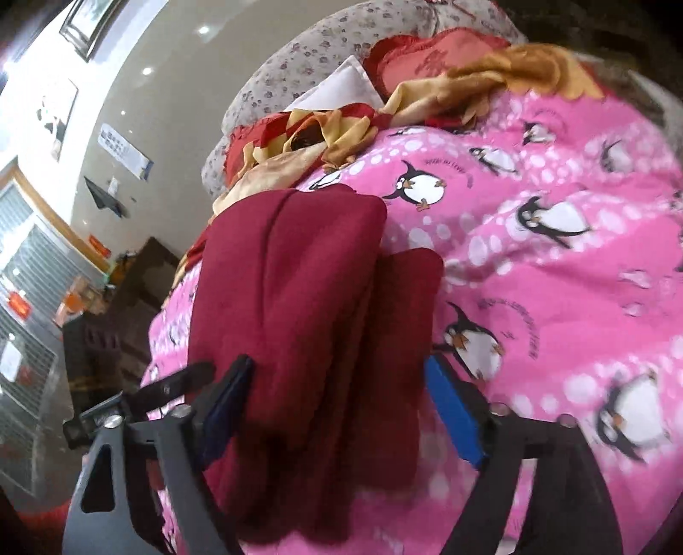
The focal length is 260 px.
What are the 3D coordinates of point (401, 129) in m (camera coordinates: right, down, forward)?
(0.077, -0.206, 0.293)

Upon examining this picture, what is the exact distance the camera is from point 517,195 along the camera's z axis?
146 millimetres

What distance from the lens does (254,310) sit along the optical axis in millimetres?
150

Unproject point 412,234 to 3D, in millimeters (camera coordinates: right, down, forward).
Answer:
(52, -39, 188)

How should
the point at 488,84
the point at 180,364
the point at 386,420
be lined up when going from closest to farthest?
the point at 386,420, the point at 488,84, the point at 180,364

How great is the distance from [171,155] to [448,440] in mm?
1653

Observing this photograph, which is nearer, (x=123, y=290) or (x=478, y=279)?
(x=478, y=279)

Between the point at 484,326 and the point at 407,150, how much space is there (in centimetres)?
16.9

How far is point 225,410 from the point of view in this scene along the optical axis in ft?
0.270

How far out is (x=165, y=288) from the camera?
1.972 meters

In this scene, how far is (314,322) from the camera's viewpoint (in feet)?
0.409

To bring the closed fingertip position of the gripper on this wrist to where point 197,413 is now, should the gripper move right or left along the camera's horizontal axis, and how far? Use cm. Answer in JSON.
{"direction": "left", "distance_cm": 5.0}

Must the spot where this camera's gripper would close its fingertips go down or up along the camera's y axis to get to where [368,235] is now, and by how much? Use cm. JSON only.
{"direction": "up", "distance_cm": 6.6}

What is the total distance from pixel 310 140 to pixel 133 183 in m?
1.665

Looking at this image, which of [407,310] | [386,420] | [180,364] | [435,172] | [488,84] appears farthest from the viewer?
[180,364]

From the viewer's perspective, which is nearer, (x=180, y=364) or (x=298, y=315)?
(x=298, y=315)

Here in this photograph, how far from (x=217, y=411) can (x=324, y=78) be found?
88.6 centimetres

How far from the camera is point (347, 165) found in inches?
10.71

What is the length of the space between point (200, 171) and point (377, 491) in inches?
61.21

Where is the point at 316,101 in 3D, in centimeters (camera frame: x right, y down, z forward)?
(-7.1, -52.4, 60.6)

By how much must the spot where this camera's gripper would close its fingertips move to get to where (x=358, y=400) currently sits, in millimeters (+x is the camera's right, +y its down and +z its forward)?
(7, 24, 2)

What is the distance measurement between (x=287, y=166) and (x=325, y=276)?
0.268 meters

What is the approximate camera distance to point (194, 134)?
104.0cm

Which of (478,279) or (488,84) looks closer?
(478,279)

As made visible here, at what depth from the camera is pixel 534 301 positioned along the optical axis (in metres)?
0.126

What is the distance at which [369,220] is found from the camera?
0.152 m

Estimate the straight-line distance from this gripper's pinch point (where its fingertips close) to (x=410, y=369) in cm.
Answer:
3.5
